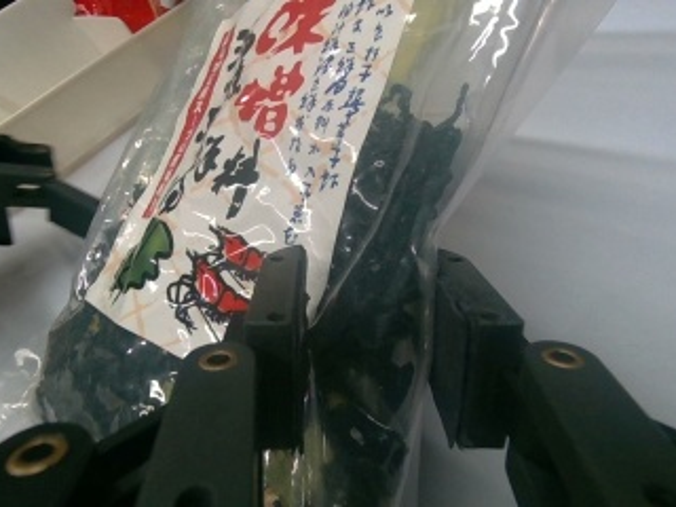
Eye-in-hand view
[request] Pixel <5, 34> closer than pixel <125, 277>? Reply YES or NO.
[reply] NO
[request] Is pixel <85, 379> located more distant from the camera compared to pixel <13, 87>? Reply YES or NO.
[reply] NO
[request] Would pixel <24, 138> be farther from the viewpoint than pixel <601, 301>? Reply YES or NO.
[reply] YES
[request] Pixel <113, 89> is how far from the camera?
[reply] The range from the camera to pixel <113, 89> is 12.8 in.
